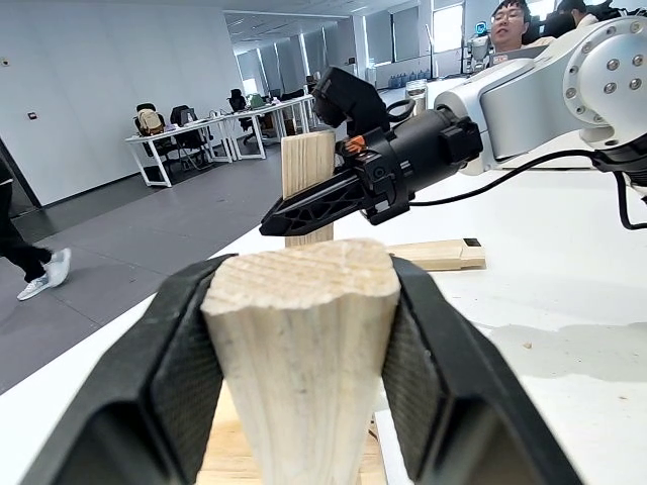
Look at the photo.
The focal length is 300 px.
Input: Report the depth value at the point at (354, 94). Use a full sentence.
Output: The image puts the point at (354, 94) at a depth of 20.0 cm.
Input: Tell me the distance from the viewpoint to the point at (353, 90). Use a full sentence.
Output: The image puts the point at (353, 90) at a depth of 19.9 cm.
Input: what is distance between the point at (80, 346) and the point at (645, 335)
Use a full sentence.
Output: In the real scene, the point at (80, 346) and the point at (645, 335) are separated by 64.9 cm, point to point.
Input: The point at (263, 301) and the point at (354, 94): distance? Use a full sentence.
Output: The segment joining the point at (263, 301) and the point at (354, 94) has a length of 17.7 cm.
